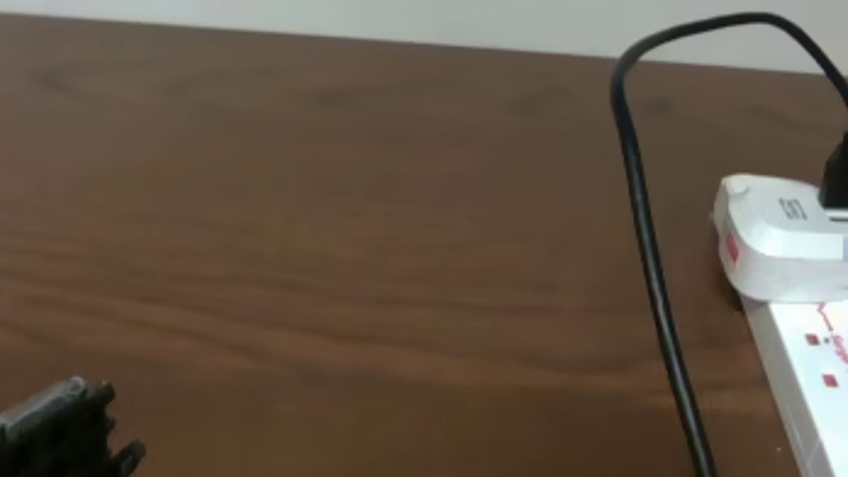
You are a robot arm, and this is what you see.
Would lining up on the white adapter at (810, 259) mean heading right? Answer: Yep
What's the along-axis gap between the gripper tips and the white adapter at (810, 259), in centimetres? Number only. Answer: 21.0
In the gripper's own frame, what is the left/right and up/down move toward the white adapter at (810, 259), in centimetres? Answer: 13.3 right; 10.2 down
